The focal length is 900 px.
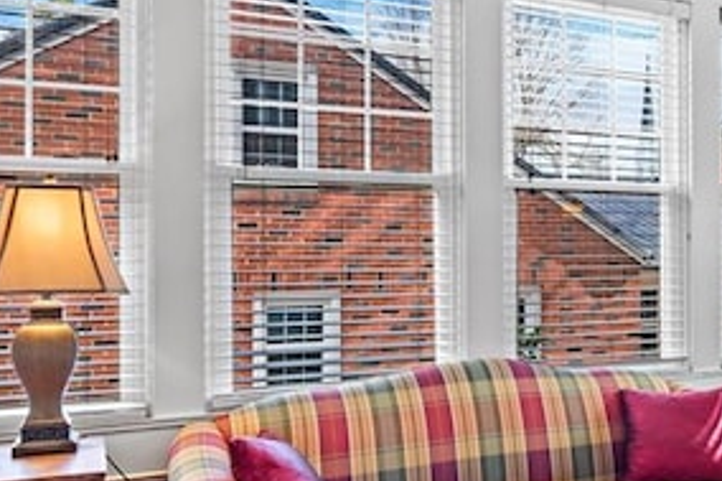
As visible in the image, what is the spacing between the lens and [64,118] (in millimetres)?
3237

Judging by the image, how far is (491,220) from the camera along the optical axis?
365cm

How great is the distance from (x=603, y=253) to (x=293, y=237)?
1379mm

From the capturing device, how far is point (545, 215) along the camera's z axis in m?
3.76

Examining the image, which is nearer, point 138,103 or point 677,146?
point 138,103

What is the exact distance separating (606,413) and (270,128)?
1652 mm

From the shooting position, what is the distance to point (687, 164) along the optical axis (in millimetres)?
3997

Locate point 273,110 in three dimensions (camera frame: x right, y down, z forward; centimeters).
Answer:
(-30, -47, 342)

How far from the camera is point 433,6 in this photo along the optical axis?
363 cm

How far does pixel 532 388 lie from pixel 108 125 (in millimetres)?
1752

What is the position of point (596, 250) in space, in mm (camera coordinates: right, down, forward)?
(1033, 43, 3857)

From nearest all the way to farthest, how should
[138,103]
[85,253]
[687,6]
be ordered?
[85,253] → [138,103] → [687,6]

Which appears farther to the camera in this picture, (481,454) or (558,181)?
(558,181)

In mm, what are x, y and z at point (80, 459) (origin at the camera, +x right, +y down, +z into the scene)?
(-773, 623, 2739)

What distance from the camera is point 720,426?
10.5 ft

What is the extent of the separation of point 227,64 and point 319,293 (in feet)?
2.88

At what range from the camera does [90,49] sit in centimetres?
326

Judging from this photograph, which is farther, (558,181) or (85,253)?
(558,181)

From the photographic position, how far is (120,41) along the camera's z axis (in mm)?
3295

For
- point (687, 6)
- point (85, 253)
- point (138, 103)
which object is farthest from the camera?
point (687, 6)

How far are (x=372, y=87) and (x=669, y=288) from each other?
1649mm

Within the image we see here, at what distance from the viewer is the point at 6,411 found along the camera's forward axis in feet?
10.4

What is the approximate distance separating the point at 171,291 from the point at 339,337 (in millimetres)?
620
